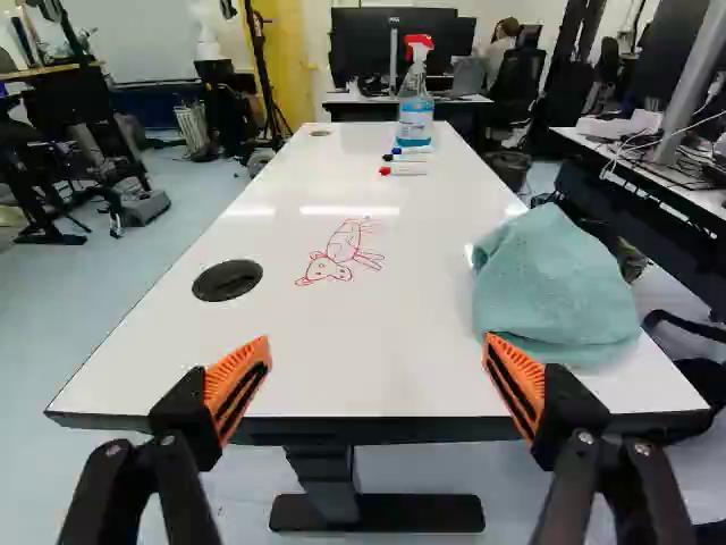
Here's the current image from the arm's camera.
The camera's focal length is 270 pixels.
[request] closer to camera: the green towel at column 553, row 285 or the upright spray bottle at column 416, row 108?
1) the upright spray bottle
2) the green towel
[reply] 2) the green towel
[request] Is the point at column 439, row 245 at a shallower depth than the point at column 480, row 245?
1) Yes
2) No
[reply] 2) No
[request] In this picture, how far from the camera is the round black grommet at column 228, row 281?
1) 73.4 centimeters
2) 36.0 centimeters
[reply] 2) 36.0 centimeters
